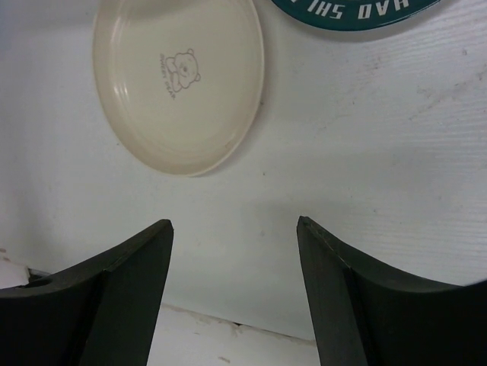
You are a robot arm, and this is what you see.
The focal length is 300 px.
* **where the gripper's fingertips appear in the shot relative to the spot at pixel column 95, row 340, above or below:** Above
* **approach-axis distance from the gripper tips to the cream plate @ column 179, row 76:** 7in
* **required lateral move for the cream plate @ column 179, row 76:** Left
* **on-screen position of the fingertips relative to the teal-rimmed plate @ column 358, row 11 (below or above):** Below
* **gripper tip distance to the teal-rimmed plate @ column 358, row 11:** 7in
